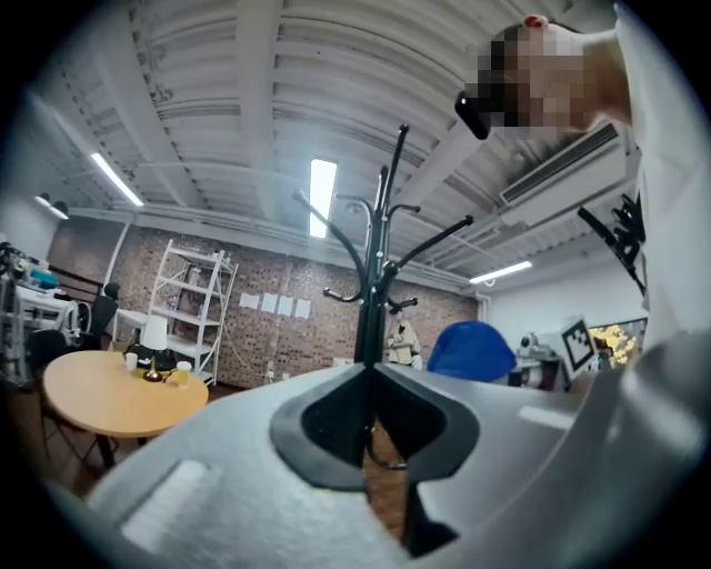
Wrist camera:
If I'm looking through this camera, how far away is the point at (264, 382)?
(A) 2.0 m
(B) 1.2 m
A
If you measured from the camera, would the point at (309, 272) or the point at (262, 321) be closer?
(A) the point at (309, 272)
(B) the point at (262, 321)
B
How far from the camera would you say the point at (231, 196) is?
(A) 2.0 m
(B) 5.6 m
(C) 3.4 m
A
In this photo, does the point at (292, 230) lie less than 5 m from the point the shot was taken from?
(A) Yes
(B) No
A
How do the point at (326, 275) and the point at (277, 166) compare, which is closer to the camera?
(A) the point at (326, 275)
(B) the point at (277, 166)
B
